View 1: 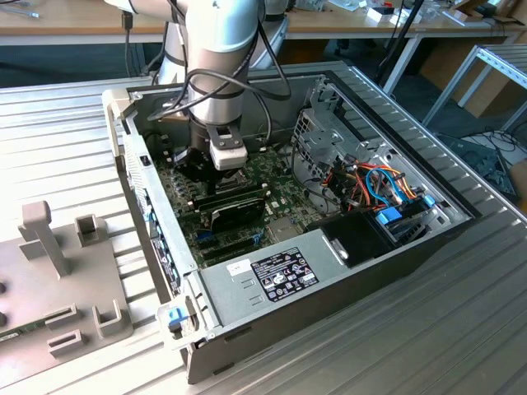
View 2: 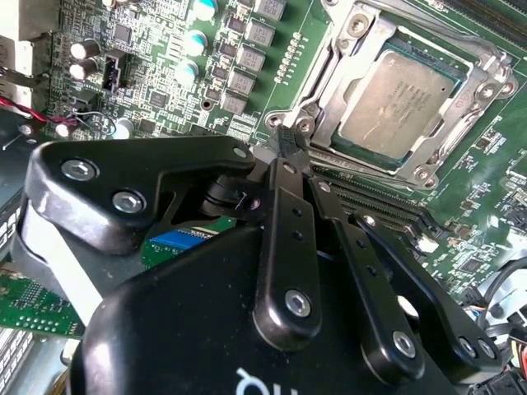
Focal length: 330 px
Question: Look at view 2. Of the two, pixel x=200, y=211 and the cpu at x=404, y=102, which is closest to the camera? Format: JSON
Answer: {"estimate": "pixel x=200, y=211"}

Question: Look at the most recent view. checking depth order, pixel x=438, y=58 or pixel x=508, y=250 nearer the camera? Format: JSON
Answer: {"estimate": "pixel x=438, y=58"}

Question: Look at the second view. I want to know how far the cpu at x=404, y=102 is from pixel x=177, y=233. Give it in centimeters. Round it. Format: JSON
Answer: {"estimate_cm": 14}

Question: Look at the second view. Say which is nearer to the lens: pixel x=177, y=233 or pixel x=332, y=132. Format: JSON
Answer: {"estimate": "pixel x=332, y=132"}

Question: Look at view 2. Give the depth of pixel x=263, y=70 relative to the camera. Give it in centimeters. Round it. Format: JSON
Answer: {"estimate_cm": 15}

